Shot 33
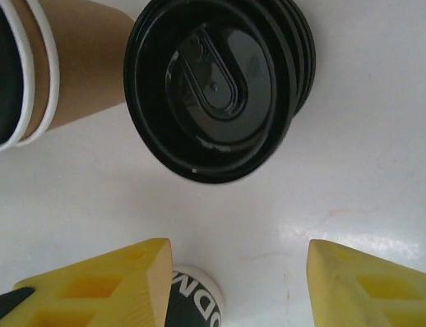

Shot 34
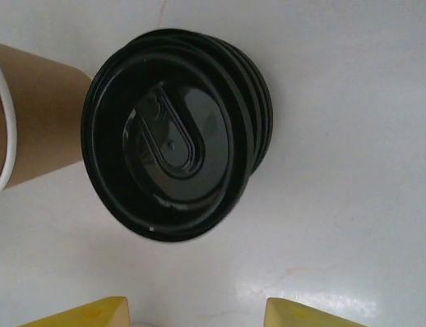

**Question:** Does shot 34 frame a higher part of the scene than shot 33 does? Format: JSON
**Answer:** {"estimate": "yes"}

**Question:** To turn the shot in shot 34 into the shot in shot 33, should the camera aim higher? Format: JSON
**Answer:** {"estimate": "no"}

